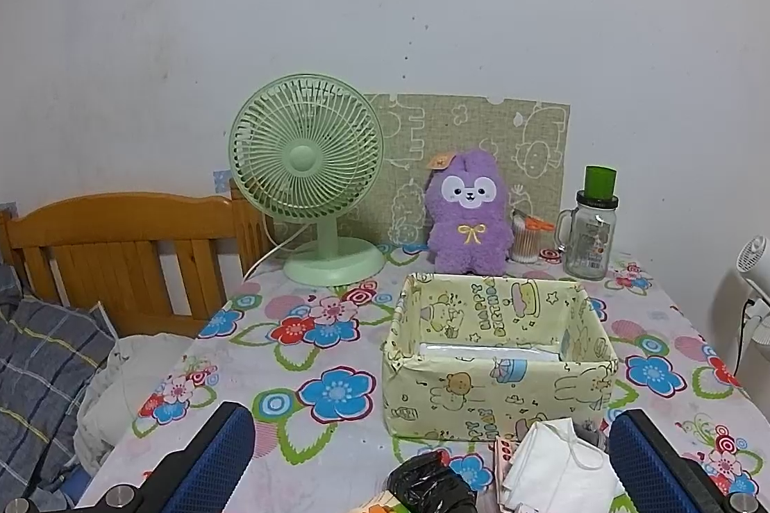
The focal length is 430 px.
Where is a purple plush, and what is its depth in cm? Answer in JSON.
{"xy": [466, 219], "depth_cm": 67.4}
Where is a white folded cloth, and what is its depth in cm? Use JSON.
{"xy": [557, 476], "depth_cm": 28.1}
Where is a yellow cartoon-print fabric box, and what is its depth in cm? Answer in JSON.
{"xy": [498, 380], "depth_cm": 33.2}
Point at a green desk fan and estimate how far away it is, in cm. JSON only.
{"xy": [307, 177], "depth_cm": 53.7}
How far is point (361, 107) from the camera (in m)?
0.525
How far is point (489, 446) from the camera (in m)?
0.367
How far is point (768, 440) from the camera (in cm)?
33.5
